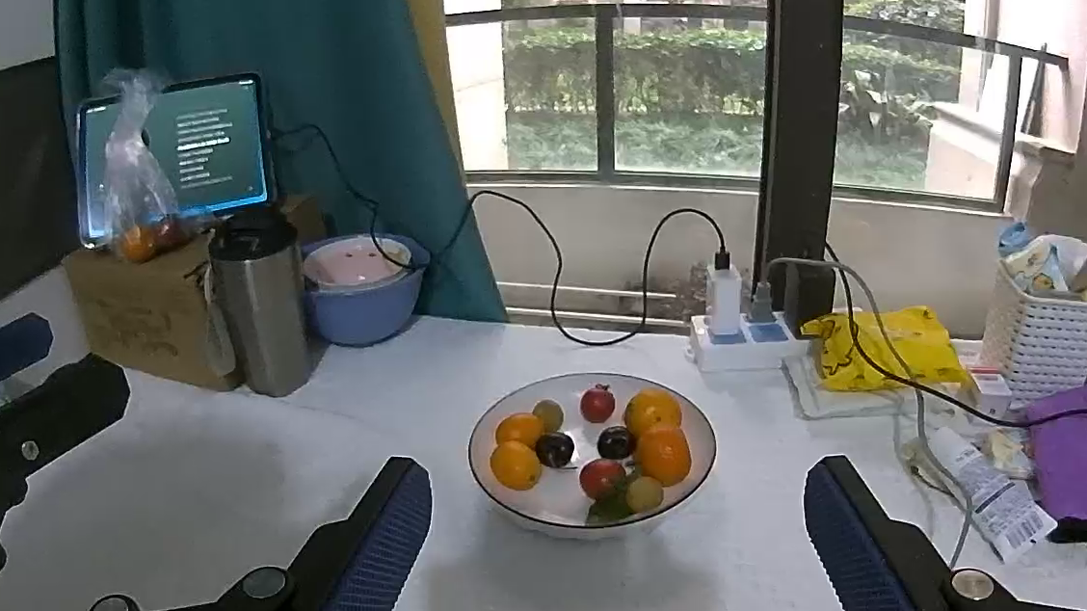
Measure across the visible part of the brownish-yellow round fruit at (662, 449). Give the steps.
Real span ≈ 4.1 cm
Edges: (662, 425), (662, 484)
Apparent span = 484 − 425 = 59 px
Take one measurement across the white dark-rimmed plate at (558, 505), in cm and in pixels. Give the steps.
Real span ≈ 17.5 cm
Edges: (469, 457), (714, 457)
Apparent span = 714 − 469 = 245 px
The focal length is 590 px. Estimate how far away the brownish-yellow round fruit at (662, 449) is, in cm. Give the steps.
Depth = focal length × real span / apparent span = 590 × 4.1 / 59 = 41.0 cm
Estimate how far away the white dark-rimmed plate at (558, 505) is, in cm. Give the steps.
Depth = focal length × real span / apparent span = 590 × 17.5 / 245 = 42.1 cm
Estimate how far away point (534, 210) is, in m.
2.102
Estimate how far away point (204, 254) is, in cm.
47.4
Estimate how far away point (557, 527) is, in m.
0.346
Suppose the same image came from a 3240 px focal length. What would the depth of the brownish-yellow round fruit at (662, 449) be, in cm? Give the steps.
Depth = focal length × real span / apparent span = 3240 × 4.1 / 59 = 225.2 cm
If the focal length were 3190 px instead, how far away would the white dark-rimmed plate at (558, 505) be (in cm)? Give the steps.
Depth = focal length × real span / apparent span = 3190 × 17.5 / 245 = 227.9 cm
